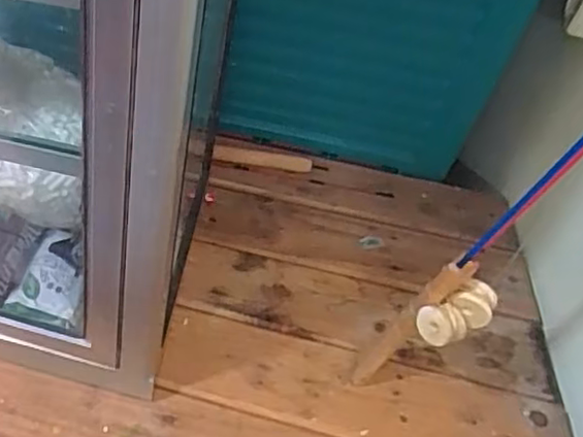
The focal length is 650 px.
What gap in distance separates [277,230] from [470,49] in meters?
0.293

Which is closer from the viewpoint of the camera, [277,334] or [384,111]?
[277,334]

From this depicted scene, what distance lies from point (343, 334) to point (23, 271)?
327 millimetres

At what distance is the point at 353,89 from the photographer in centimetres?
81.7

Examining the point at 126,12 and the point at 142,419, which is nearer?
the point at 126,12

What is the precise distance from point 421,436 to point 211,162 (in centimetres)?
36.7

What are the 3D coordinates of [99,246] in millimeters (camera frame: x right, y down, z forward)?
(-144, 22, 479)

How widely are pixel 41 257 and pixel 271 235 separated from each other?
0.277 metres

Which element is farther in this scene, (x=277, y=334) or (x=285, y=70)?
(x=285, y=70)

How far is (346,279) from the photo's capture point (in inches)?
30.02

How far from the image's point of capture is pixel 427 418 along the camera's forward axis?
2.208 ft

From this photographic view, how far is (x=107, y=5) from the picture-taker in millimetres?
339

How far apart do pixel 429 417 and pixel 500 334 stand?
0.138m

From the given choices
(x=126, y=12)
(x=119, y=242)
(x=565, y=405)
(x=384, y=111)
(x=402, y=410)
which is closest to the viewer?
(x=126, y=12)

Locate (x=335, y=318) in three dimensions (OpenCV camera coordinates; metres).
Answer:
(0.039, 0.100, 0.726)

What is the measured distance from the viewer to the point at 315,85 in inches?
32.08

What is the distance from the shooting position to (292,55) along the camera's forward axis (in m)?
0.786

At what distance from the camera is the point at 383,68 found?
2.588 feet

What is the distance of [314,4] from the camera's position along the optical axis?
0.726 metres

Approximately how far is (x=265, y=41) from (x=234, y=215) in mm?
212

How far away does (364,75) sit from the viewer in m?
0.800

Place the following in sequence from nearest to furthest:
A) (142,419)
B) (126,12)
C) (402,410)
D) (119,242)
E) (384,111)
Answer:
(126,12), (119,242), (142,419), (402,410), (384,111)

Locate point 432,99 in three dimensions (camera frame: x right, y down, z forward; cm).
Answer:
(16.1, -14.5, 81.3)
